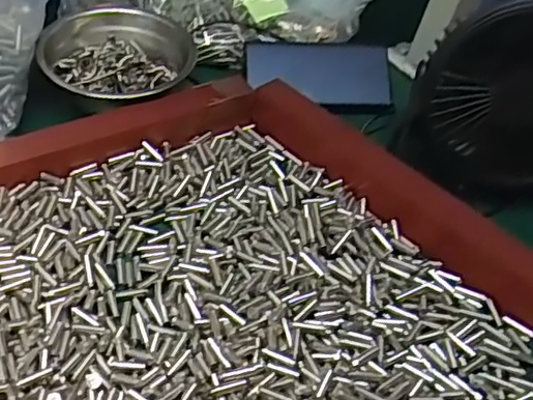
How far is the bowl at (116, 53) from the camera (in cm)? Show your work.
Opposite edges: (34, 53), (197, 53)
True size: about 13.8 cm
Size in pixels = 197 - 34 = 163 px
Focal length: about 630 px
Depth = focal length * true size / size in pixels = 630 * 13.8 / 163 = 53.3 cm
